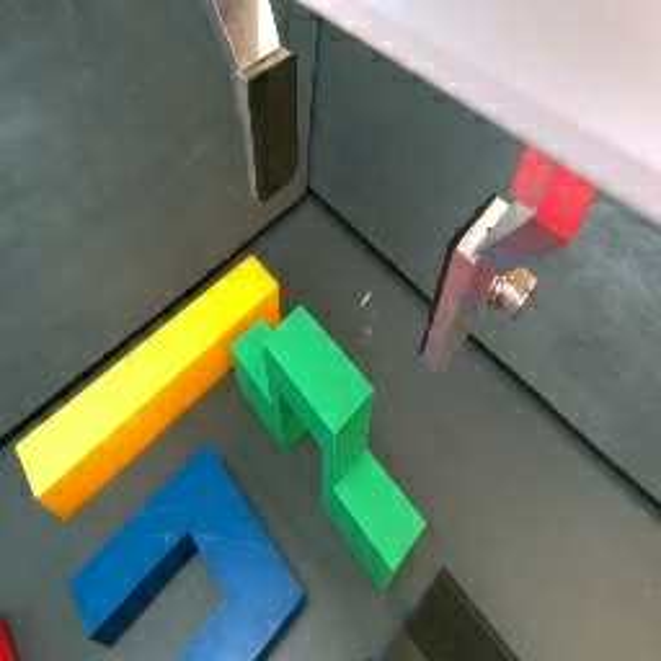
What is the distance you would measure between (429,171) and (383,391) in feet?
0.521

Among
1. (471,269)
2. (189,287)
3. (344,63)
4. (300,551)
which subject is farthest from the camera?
(344,63)

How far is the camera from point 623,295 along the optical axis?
293 mm

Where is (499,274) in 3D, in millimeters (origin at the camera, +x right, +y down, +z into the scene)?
(47, -12, 106)

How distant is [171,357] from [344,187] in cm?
21.7

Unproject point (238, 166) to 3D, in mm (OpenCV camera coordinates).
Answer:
(-81, -121, 389)

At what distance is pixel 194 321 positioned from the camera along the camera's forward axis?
31.5 centimetres

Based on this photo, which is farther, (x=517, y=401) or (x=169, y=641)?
(x=517, y=401)

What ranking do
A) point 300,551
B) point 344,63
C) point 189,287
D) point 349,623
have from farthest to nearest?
1. point 344,63
2. point 189,287
3. point 300,551
4. point 349,623

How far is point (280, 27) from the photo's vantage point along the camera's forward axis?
403 millimetres

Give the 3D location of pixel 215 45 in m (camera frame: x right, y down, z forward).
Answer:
(-0.099, -0.200, 0.371)

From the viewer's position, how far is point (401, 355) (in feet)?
1.138

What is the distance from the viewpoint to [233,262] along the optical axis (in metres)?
0.395

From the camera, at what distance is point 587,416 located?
30.5 centimetres

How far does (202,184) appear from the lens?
37.1 cm

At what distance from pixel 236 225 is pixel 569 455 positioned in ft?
1.053

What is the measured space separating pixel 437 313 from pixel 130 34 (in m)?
0.338

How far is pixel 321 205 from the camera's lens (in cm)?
43.7

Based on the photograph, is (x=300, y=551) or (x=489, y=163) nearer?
(x=300, y=551)

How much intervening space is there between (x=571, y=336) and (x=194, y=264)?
321 millimetres

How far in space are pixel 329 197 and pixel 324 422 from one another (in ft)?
0.849

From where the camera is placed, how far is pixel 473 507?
288 mm

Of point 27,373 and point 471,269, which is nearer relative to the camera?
point 471,269
